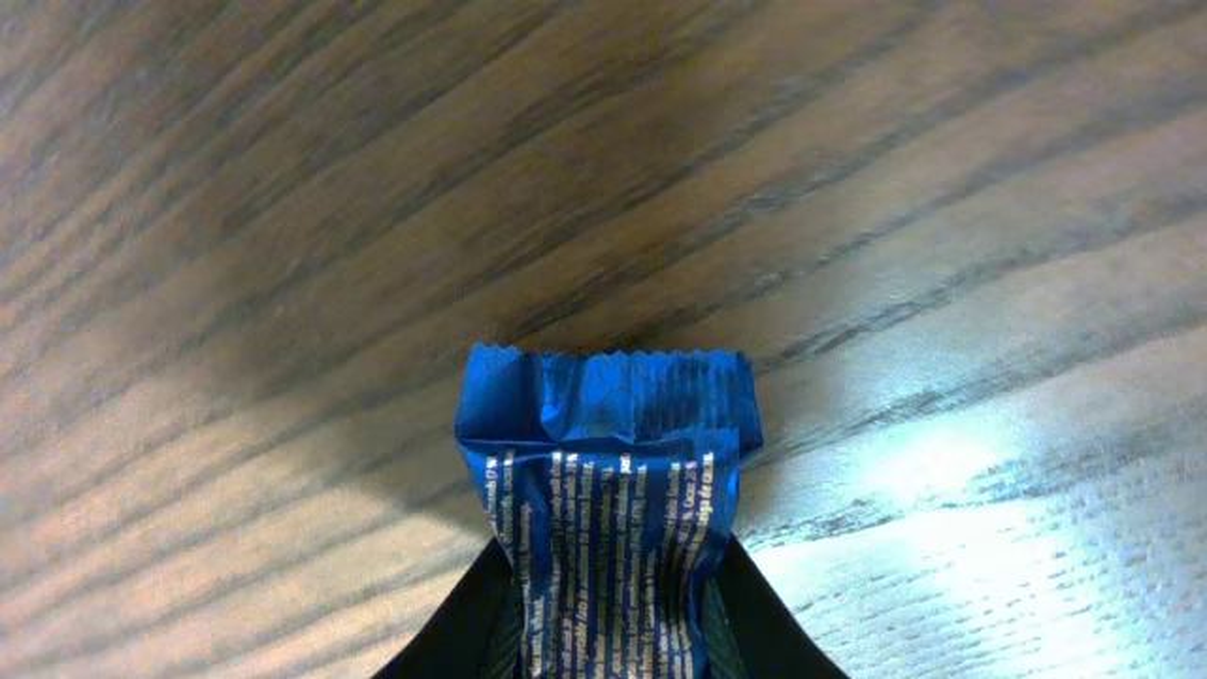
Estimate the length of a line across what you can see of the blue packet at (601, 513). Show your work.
Actual size ≈ 2.9 cm
Opposite edges: (487, 512), (732, 516)
Size in pixels = √((732 − 487)² + (516 − 512)²) = 245 px
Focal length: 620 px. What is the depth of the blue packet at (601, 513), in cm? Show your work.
Distance = focal length × actual size ÷ size in pixels = 620 × 2.9 ÷ 245 = 7.3 cm
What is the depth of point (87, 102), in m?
0.077
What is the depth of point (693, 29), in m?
0.069
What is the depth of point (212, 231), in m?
0.082
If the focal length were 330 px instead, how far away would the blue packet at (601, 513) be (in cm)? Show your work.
Distance = focal length × actual size ÷ size in pixels = 330 × 2.9 ÷ 245 = 3.9 cm
